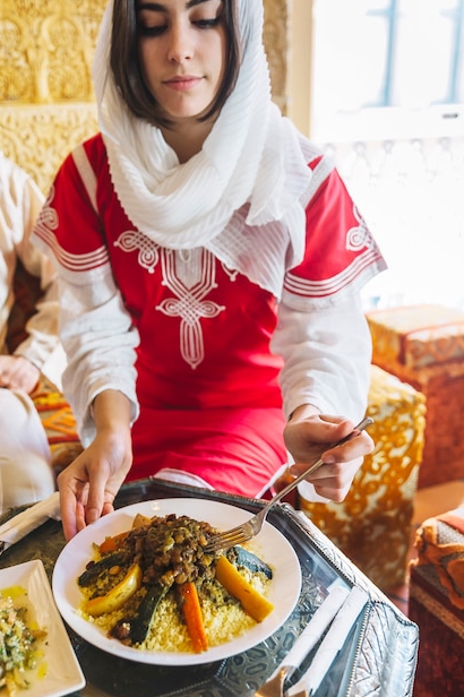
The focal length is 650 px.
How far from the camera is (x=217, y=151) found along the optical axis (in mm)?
1257

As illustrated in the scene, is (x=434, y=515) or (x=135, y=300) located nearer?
(x=135, y=300)

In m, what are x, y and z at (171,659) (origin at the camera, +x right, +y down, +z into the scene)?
(-0.07, 0.35, 0.74)

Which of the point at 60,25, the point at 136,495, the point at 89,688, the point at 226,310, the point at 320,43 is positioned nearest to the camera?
the point at 89,688

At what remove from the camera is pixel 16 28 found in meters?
2.06

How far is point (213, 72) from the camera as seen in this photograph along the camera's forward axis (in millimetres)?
1220

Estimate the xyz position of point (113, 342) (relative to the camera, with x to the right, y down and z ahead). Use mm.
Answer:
(-256, -13, 1410)

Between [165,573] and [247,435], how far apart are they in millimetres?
558

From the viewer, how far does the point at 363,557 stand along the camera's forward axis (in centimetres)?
183

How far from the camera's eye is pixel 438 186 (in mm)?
3013

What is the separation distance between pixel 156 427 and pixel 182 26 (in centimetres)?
80

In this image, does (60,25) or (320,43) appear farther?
(320,43)

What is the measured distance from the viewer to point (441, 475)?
8.11ft

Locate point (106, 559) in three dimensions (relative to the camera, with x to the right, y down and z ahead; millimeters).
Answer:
(-169, 284, 877)

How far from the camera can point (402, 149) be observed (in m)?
2.91

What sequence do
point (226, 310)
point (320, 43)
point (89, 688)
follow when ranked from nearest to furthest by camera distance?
point (89, 688)
point (226, 310)
point (320, 43)

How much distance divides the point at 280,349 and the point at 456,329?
3.86 feet

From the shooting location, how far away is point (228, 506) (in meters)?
1.02

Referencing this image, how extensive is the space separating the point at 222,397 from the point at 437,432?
1.24 m

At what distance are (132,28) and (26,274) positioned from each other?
36.8 inches

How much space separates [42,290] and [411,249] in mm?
1864

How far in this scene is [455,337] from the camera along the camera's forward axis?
227 centimetres
